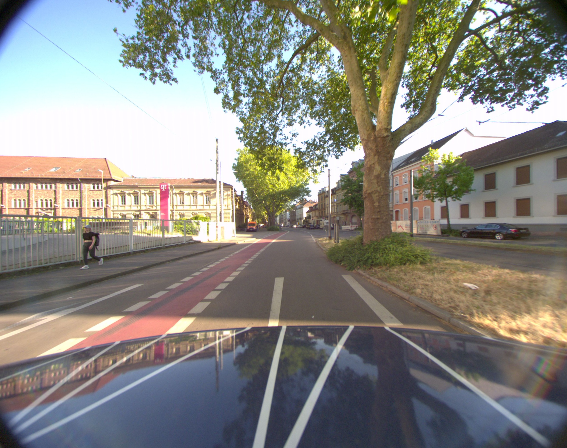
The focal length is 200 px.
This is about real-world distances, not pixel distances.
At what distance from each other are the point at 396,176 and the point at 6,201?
75.8 m

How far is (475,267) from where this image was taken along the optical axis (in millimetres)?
7416

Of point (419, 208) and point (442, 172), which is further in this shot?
point (419, 208)

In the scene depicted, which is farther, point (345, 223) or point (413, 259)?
point (345, 223)

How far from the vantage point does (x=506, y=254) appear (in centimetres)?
986

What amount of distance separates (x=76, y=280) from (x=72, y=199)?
4999cm

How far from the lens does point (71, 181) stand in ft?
132

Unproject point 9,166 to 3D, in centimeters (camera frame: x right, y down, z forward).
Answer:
(-5656, -1218, 4088)

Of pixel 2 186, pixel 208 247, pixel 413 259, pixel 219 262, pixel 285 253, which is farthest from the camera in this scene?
pixel 2 186

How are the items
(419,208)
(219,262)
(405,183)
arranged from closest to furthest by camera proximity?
(219,262) → (419,208) → (405,183)

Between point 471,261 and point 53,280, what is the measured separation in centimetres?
1540

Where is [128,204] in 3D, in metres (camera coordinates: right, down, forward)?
(-32.57, -4.48, 41.61)

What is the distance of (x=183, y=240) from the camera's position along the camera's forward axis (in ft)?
53.2

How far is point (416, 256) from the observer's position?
6275mm

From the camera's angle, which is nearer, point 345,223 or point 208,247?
point 208,247

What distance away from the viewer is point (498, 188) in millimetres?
22093

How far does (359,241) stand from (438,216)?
29524mm

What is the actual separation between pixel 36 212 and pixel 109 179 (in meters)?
14.9

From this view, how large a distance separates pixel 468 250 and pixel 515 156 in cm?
1785

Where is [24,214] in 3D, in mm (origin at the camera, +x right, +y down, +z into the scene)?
(-51253, -2292, 39183)

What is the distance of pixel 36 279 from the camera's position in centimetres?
657

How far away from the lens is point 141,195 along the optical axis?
4170cm

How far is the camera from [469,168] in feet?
69.8
